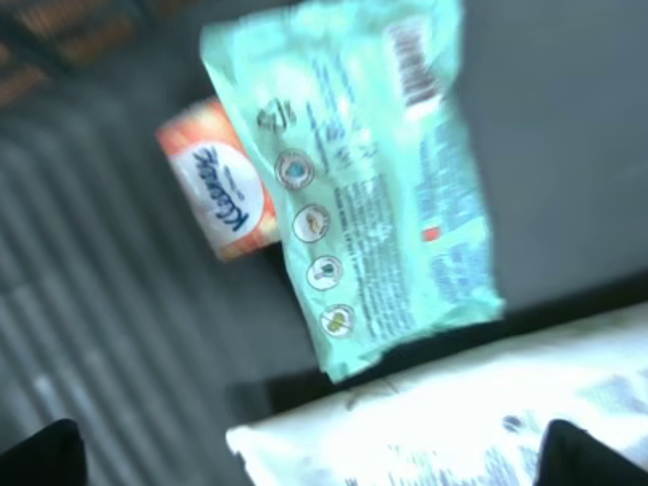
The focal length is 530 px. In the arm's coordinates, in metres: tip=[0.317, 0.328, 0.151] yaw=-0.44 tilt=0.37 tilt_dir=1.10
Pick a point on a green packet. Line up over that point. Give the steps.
Green packet: pixel (332, 68)
Spot straight below the gripper: (301, 319)
Offset right in the picture ≈ 0.009 m
Offset up in the picture ≈ 0.086 m
Picture right, in the arm's axes = (cos(yaw), sin(yaw)) = (cos(-0.44), sin(-0.44)) = (0.905, -0.426)
Picture up, in the arm's axes = (-sin(yaw), cos(yaw)) = (0.426, 0.905)
Move = offset right × picture right + offset up × picture up = 0.009 × (0.905, -0.426) + 0.086 × (0.426, 0.905) = (0.045, 0.074) m
Goal = tip + move = (0.317, 0.328) + (0.045, 0.074) = (0.362, 0.402) m
Length of the move = √(0.045² + 0.074²) = 0.087 m
Lined up before moving (within 0.02 m)? 0.087 ≥ 0.02, so no
